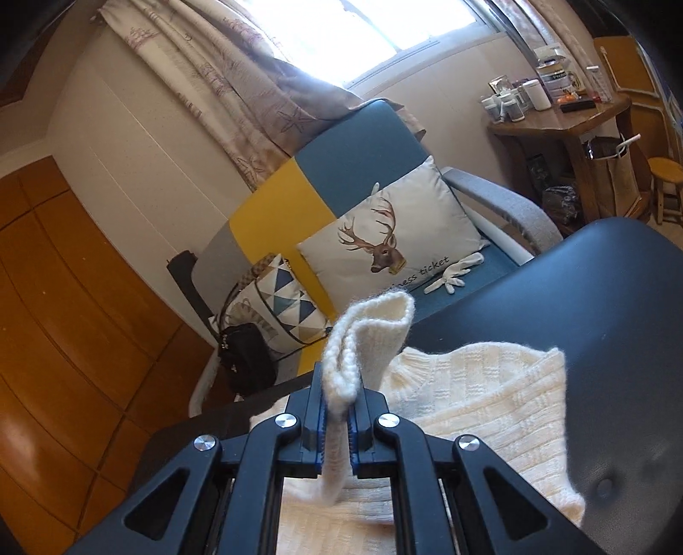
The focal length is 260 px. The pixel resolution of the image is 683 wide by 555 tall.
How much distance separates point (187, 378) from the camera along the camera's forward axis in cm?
132.6

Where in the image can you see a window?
[384,25]

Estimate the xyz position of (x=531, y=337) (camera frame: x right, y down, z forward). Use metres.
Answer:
(0.212, 0.042, 0.227)

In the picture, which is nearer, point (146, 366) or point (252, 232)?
point (252, 232)

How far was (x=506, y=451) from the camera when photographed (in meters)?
0.16

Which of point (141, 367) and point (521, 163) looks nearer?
point (521, 163)

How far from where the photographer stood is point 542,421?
0.15m

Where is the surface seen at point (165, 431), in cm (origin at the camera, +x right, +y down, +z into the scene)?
(-68.7, 53.7, 79.8)

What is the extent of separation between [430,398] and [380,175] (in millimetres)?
686

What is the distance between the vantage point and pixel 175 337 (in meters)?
1.39

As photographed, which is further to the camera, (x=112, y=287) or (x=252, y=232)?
(x=112, y=287)

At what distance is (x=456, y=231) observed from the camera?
0.65m

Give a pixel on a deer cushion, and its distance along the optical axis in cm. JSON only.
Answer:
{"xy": [396, 230], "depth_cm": 68.5}

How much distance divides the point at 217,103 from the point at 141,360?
4.302 ft

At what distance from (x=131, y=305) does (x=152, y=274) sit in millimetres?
234

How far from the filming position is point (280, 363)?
3.197 feet

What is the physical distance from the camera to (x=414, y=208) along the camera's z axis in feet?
2.17

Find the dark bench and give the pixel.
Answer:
(618,273)

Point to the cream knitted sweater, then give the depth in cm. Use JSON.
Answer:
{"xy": [482, 397], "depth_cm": 20.8}

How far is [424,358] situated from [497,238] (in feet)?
1.85

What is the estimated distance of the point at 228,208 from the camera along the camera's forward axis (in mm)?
1108

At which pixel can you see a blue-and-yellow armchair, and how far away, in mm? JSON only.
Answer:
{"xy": [350, 141], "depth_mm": 740}
